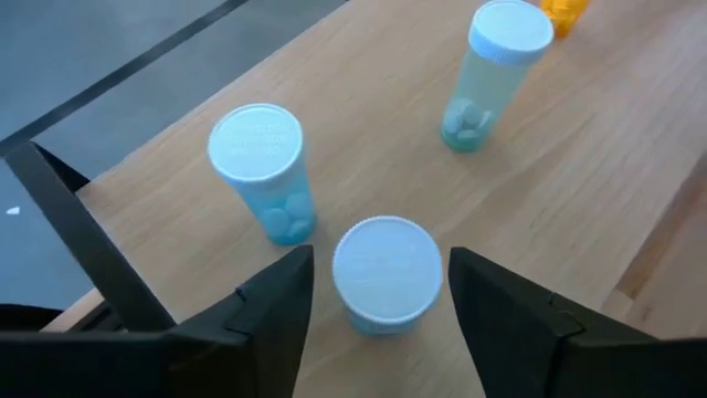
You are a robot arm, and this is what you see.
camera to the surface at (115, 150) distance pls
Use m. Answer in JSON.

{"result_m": 1.264}

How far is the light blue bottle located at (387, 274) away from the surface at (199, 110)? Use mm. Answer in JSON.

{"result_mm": 141}

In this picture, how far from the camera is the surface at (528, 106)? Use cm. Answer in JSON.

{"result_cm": 17.8}

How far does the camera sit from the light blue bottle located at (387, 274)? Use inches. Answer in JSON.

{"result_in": 3.3}

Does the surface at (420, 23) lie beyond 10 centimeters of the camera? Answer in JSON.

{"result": true}

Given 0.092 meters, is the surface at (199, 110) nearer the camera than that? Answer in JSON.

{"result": false}

